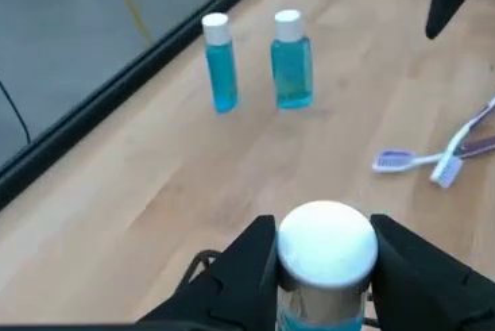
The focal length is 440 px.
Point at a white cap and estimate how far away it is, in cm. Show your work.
Location: (327, 238)
Endpoints: (277, 245), (376, 245)
Span in the image = 376 - 277 = 99 px
Physical span ≈ 2.1 cm
Distance from the camera = focal length * physical span / span in the image = 440 * 2.1 / 99 = 9.3 cm
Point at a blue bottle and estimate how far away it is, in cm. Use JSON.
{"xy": [216, 30], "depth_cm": 37.2}
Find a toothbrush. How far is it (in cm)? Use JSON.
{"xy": [447, 169], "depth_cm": 33.2}
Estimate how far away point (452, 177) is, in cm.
32.8
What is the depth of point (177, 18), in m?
2.482
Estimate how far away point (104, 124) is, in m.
0.422
